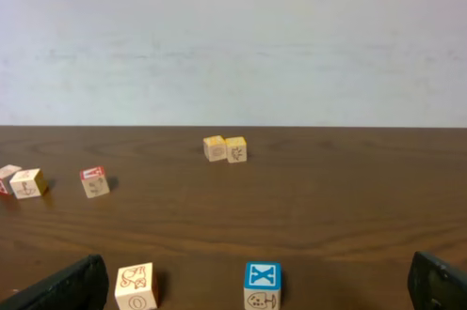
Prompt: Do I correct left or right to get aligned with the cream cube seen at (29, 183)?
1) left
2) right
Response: 1)

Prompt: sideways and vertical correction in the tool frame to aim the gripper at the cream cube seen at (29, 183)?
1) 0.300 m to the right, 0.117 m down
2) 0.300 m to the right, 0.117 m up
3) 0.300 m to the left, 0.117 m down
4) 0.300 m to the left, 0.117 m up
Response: 3)

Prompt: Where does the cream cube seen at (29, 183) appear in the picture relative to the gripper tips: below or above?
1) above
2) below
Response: 1)

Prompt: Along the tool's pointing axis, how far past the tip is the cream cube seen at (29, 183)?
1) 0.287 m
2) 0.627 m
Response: 1)

